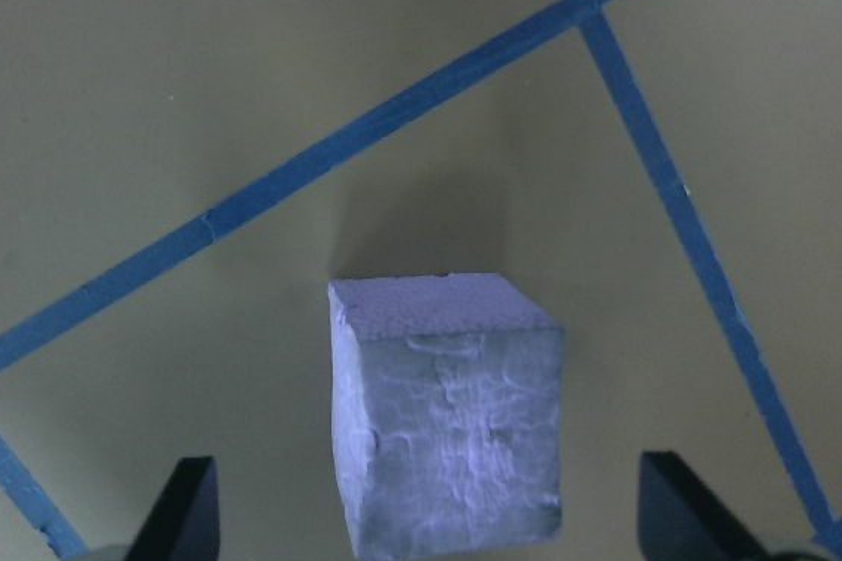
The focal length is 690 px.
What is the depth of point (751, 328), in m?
0.258
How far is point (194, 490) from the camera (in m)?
0.128
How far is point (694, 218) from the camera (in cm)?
24.7
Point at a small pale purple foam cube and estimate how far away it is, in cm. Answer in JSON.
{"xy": [445, 411], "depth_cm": 18.0}
